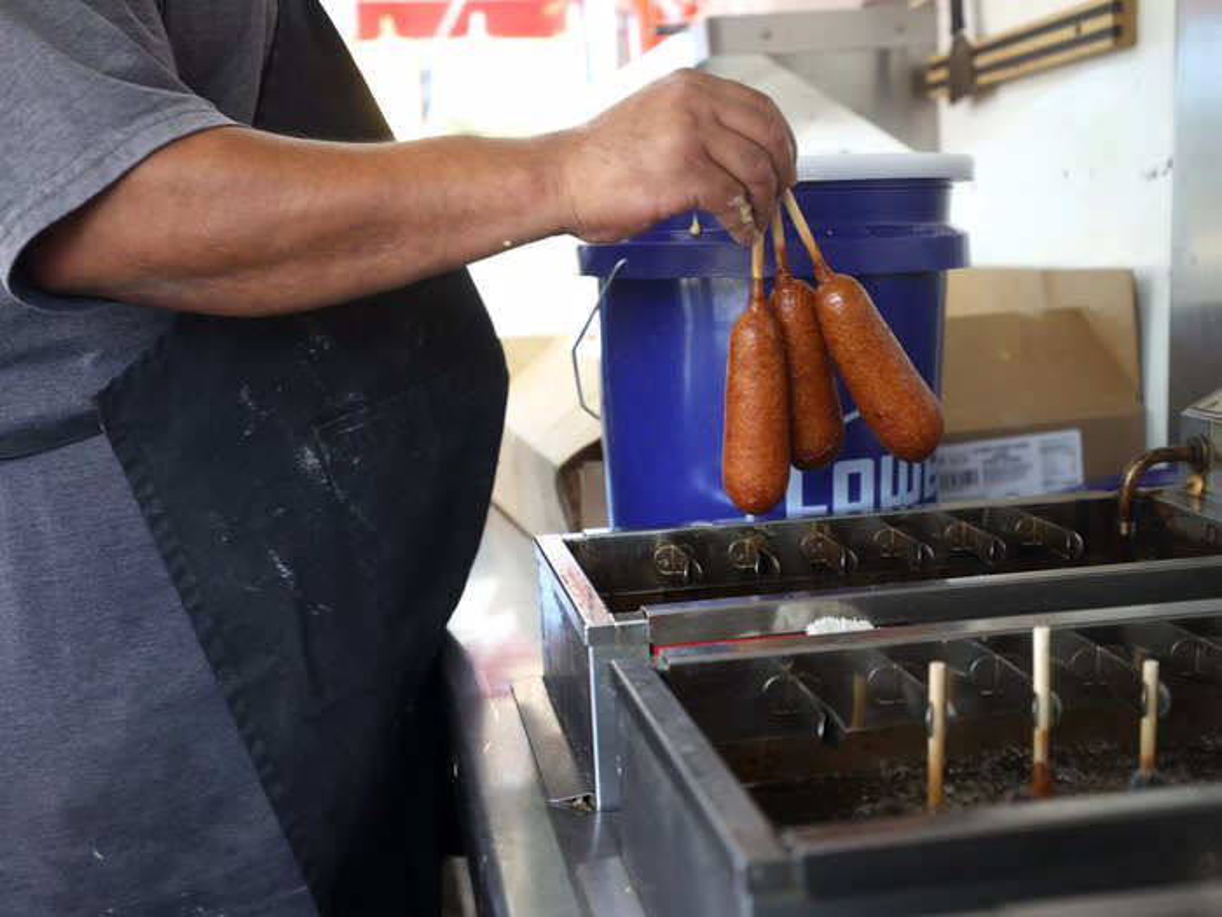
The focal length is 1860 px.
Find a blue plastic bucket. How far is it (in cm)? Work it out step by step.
Location: (704, 308)
Edge pixels: (606, 472), (969, 168)
Span in the image = sqrt((969 - 606)^2 + (472 - 168)^2) = 473 px
True span ≈ 36.6 cm
Depth = focal length * true span / span in the image = 1860 * 36.6 / 473 = 143.9 cm
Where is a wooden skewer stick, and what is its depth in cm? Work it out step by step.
Location: (1041, 711)
Edge pixels: (1041, 627), (1041, 797)
Span in the image = 797 - 627 = 170 px
True span ≈ 9.3 cm
Depth = focal length * true span / span in the image = 1860 * 9.3 / 170 = 101.8 cm
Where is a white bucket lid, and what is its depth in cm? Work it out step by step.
Location: (884, 166)
Edge pixels: (798, 168), (973, 166)
Span in the image = sqrt((973 - 798)^2 + (168 - 166)^2) = 175 px
True span ≈ 13.4 cm
Depth = focal length * true span / span in the image = 1860 * 13.4 / 175 = 142.4 cm
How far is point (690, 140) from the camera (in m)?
1.136
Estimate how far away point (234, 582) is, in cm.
119.7
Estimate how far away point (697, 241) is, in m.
1.392
